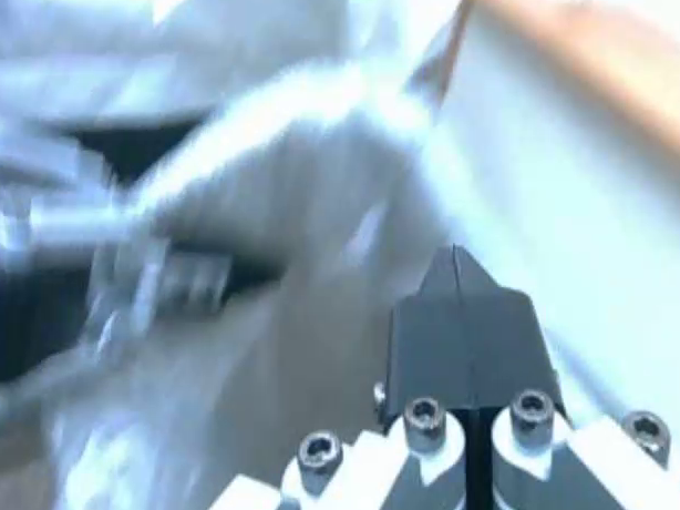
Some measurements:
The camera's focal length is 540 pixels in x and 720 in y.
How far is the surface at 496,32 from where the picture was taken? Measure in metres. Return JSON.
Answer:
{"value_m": 0.463}
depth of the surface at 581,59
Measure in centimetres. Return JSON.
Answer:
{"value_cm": 38.8}
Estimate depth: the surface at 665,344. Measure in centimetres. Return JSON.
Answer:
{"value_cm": 36.2}
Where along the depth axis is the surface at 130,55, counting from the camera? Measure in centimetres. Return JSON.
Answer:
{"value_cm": 41.4}
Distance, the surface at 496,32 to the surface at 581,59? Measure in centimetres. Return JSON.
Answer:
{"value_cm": 9.5}
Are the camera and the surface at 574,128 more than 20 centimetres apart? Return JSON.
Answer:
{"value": true}
